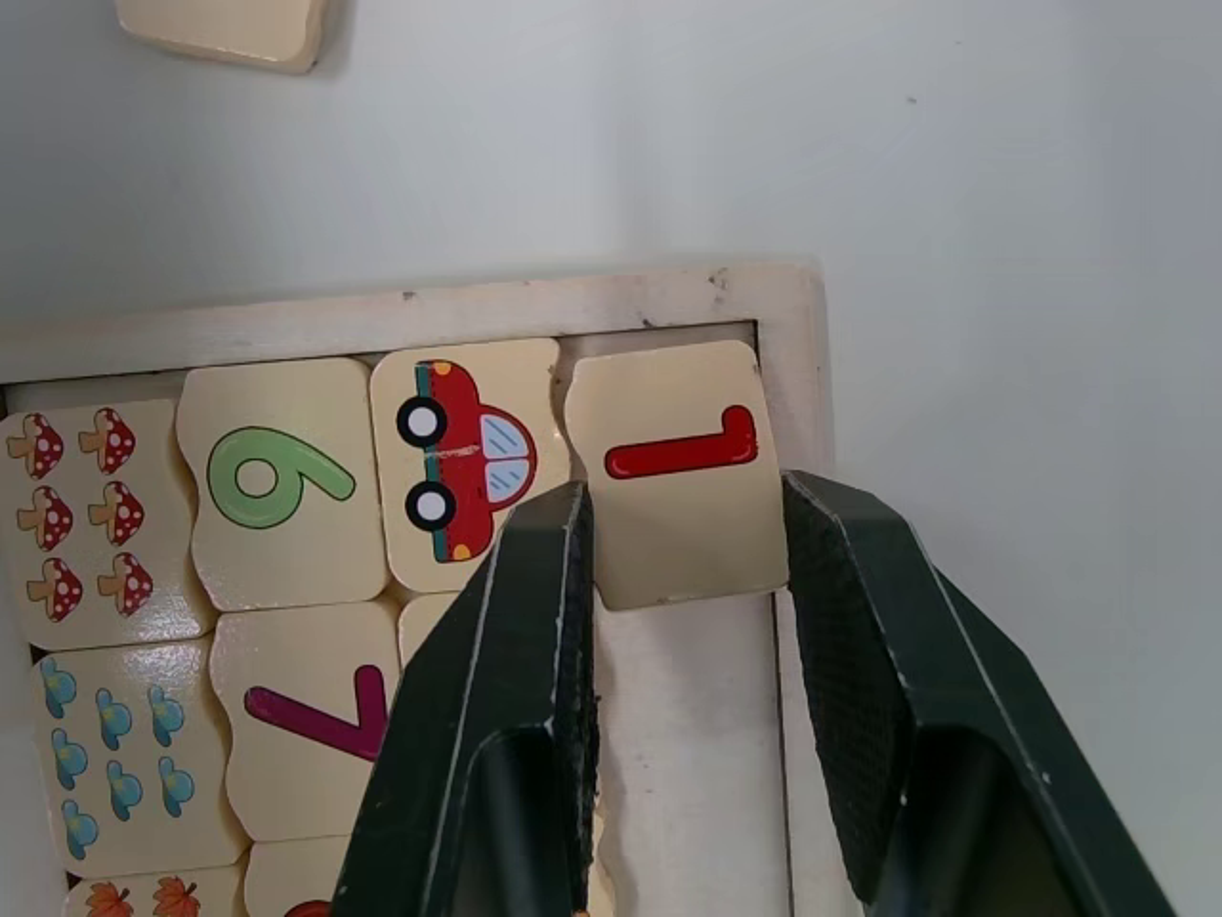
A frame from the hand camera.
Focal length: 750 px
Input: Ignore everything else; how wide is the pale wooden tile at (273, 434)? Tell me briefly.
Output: For the pale wooden tile at (273, 434), the width is 2.7 cm.
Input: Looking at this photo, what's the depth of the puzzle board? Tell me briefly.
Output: The camera sees the puzzle board at a depth of 11.2 cm.
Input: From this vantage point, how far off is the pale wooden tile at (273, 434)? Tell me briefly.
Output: The pale wooden tile at (273, 434) appears at a camera distance of 11.0 cm.
